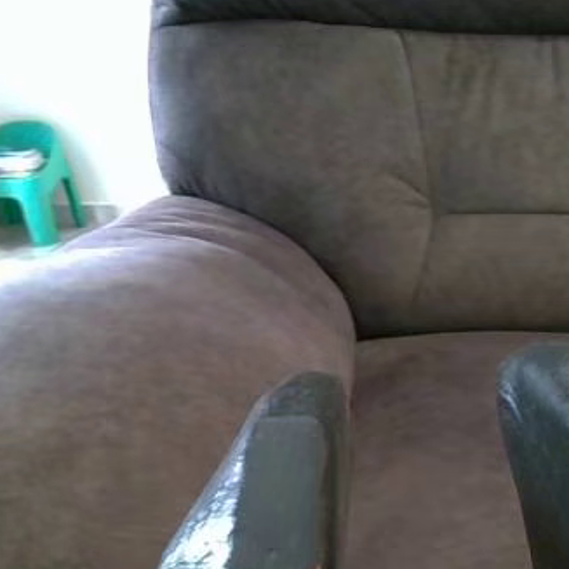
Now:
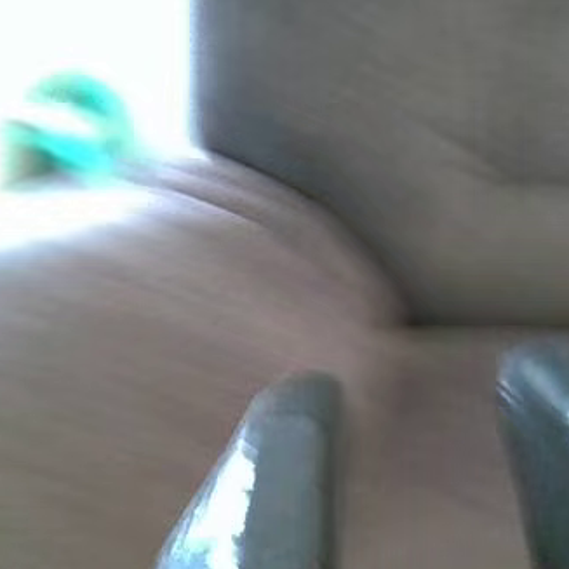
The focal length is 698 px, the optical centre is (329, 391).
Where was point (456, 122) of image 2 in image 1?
[406, 168]
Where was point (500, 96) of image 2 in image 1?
[439, 145]
